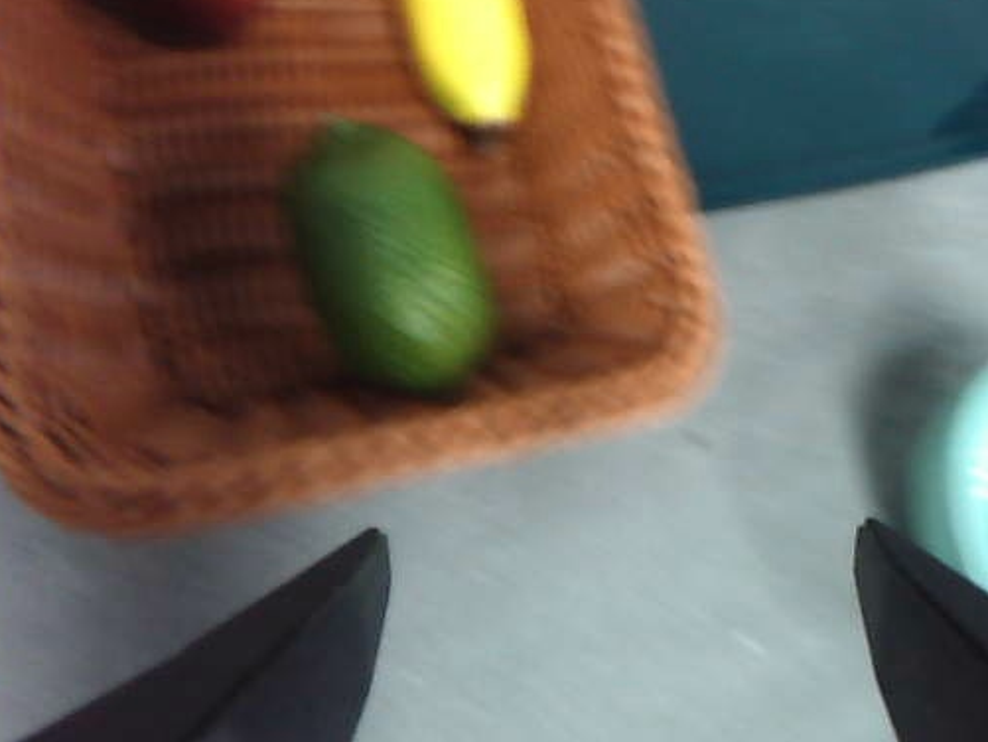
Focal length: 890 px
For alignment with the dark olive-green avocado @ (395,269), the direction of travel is left.
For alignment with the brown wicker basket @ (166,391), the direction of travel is left.
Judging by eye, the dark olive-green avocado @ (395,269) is 25 centimetres from the camera.
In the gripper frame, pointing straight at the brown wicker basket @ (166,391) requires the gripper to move down.
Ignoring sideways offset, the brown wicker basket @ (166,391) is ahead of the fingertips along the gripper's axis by 14 centimetres.
